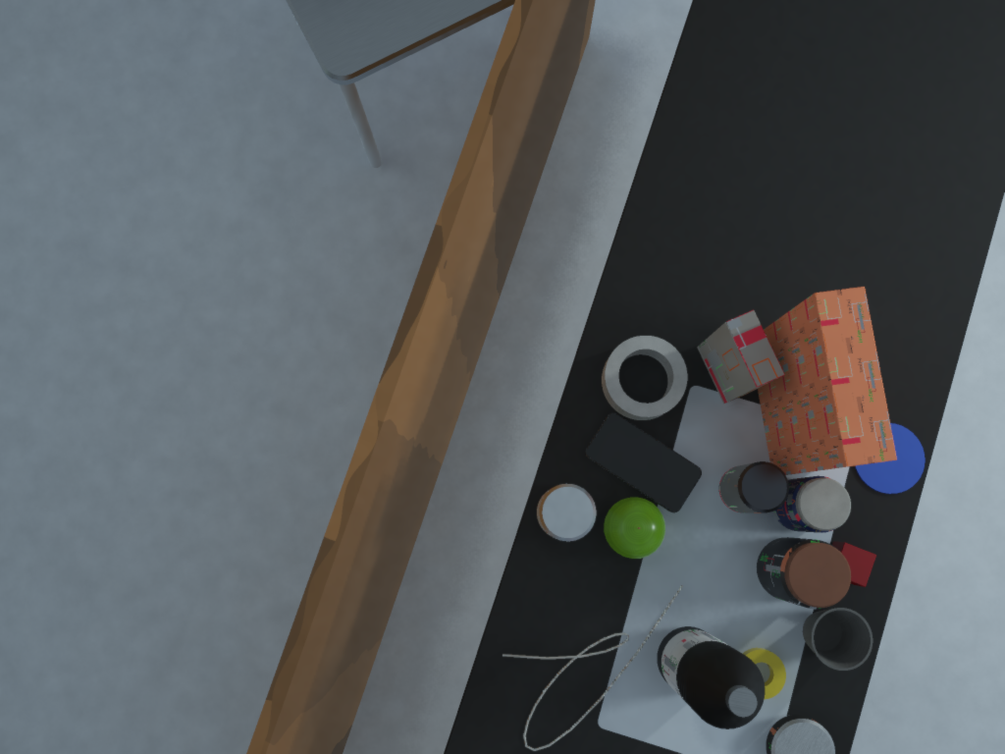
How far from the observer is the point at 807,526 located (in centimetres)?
126.4

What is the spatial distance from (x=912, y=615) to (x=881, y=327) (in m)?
0.925

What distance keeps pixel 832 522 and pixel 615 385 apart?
334 millimetres

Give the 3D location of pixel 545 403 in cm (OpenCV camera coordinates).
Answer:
(9.3, 5.7, 212.5)

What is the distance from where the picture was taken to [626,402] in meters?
1.344

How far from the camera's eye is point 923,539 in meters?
2.080

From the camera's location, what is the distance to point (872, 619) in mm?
1349

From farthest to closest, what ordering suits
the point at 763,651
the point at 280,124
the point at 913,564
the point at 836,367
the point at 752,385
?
the point at 280,124, the point at 913,564, the point at 763,651, the point at 752,385, the point at 836,367

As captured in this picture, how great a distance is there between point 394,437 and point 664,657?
18.07 inches

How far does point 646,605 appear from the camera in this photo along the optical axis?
135.3 centimetres

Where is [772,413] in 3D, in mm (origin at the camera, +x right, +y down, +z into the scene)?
(370, 50, 1333)

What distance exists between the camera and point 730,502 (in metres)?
1.323

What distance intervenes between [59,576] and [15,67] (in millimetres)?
1160

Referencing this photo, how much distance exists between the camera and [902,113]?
145.1cm

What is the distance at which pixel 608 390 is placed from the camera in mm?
1347

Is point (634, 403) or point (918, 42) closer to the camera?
point (634, 403)

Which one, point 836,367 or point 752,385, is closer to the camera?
point 836,367

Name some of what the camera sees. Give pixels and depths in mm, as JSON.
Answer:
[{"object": "phone", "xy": [643, 462], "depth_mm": 1372}]
